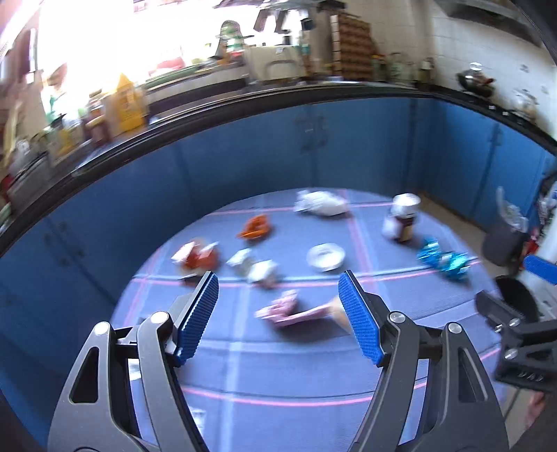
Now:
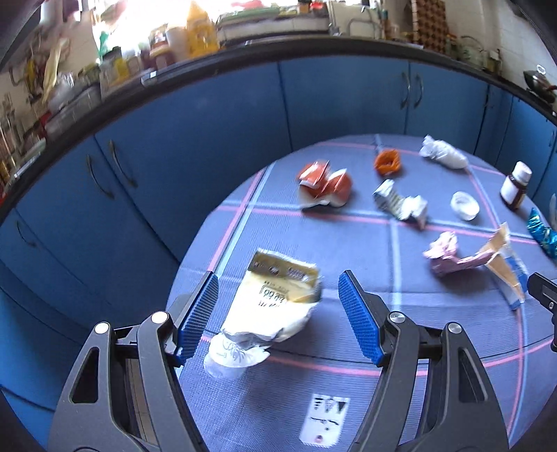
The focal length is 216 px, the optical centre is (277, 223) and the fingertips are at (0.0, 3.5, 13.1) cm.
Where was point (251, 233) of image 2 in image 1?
[151, 299]
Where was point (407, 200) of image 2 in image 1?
[258, 265]
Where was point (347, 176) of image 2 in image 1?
[217, 248]
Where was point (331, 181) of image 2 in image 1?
[200, 255]
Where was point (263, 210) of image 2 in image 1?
[160, 281]
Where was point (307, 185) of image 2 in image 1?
[182, 262]
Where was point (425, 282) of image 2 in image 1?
[264, 333]
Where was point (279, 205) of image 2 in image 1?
[170, 277]
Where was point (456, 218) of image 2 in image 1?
[313, 272]
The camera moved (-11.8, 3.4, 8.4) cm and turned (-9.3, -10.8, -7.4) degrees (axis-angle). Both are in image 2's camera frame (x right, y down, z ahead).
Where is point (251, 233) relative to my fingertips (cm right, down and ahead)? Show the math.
Match in image 1: (151, 299)
Lens distortion: too large to triangulate
Estimated depth ≈ 22.5 cm
Right of the camera = (x − centre x) × depth ÷ focal length = (251 − 277) × 22.5 ÷ 216 = -2.7 cm
Down from the camera = (y − centre y) × depth ÷ focal length = (233 − 223) × 22.5 ÷ 216 = 1.0 cm
Offset = (right, down, depth) − fingertips = (-2.7, 1.0, 22.5) − (0.0, 3.5, 13.1) = (-2.7, -2.5, 9.4) cm
Between the fingers? no
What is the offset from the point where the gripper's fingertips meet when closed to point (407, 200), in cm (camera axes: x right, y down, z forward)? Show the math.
Match in image 1: (258, 265)
Lens distortion: too large to triangulate
Estimated depth ≈ 20.3 cm
Right of the camera ≈ 14.1 cm
Down from the camera ≈ -2.5 cm
Offset = (right, down, depth) − fingertips = (14.1, -2.5, 20.3) − (0.0, 3.5, 13.1) = (14.1, -6.0, 7.2) cm
Between the fingers? no
